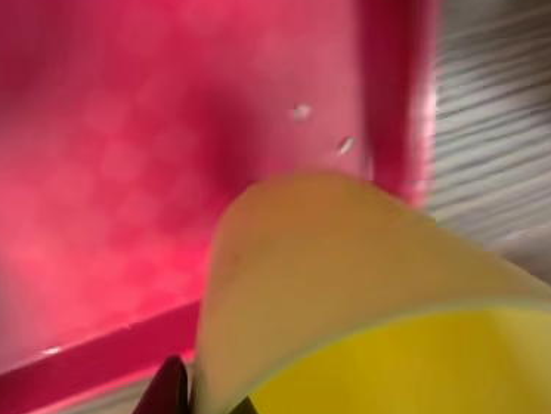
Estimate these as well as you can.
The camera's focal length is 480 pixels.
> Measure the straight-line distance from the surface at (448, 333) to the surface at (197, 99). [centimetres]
About 8.8 centimetres
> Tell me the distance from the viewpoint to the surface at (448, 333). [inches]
About 4.5 inches
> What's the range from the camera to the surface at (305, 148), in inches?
About 6.4 inches
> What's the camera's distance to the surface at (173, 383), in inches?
About 3.0 inches
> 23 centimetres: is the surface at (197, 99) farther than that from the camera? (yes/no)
No
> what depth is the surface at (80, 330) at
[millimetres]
About 164 millimetres
